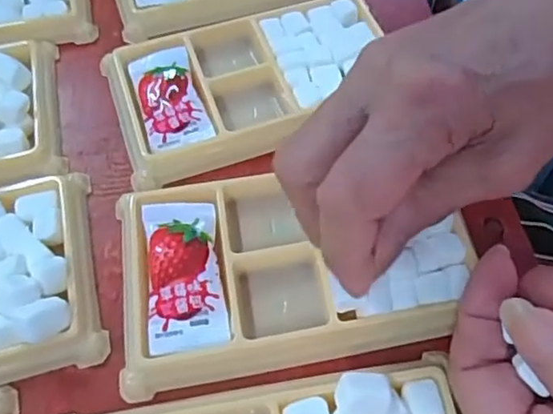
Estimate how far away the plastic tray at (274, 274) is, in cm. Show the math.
Endpoints: (123, 304), (473, 250)
True span ≈ 13.8 cm
Apparent span = √((473 - 123)² + (304 - 250)²) = 354 px
Focal length ≈ 600 px
Distance from the camera = focal length × true span / apparent span = 600 × 13.8 / 354 = 23.4 cm
